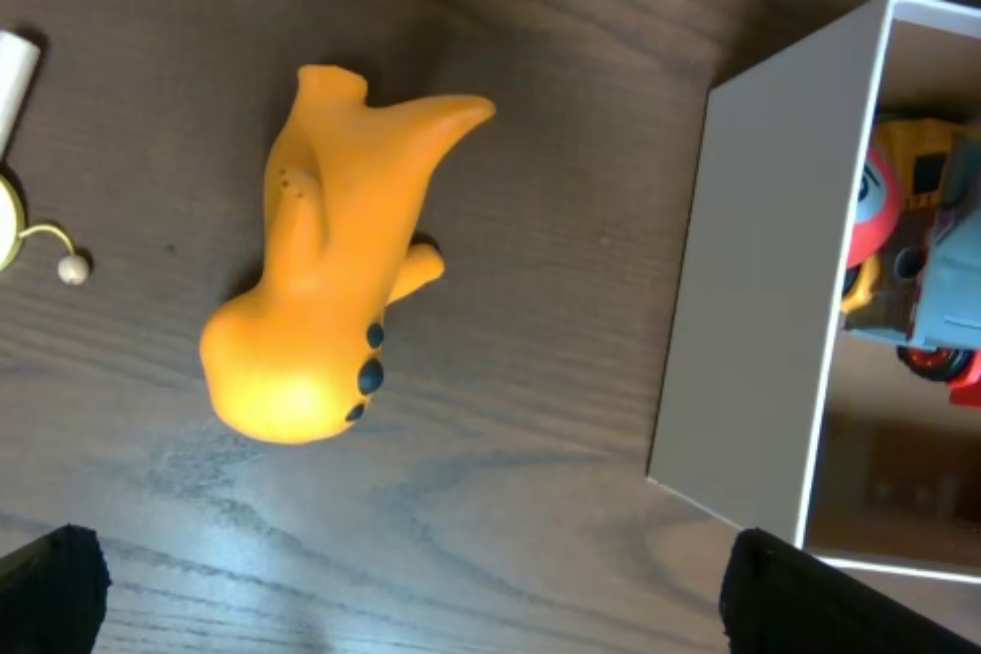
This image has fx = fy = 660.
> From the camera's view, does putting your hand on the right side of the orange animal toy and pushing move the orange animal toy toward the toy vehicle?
no
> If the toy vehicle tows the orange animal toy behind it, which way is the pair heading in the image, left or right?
right
